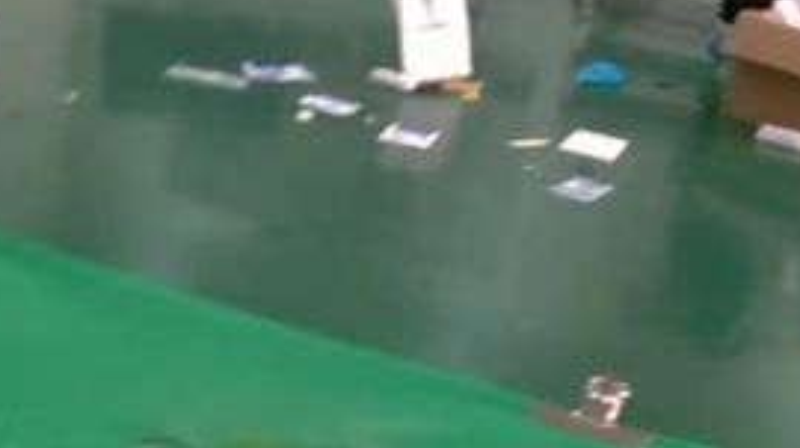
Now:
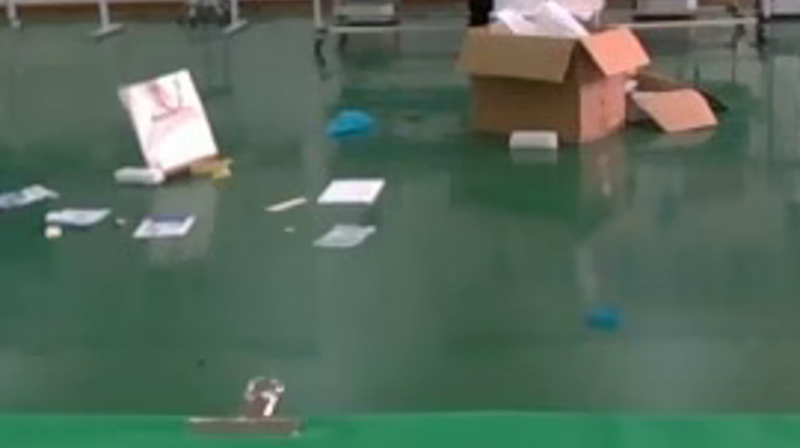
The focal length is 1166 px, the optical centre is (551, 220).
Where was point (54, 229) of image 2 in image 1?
[307, 113]
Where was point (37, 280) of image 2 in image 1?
[278, 157]
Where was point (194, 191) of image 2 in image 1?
[439, 106]
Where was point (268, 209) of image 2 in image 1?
[509, 142]
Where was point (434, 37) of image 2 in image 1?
[692, 6]
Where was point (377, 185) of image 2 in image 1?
[620, 145]
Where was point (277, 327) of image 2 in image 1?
[497, 264]
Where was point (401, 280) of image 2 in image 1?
[624, 247]
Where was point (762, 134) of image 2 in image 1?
out of view
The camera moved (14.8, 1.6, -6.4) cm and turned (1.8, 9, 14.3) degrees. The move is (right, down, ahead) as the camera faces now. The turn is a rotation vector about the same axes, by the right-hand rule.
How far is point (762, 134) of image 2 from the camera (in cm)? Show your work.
In image 1: out of view, so can't triangulate
Estimated depth ≈ 476.8 cm
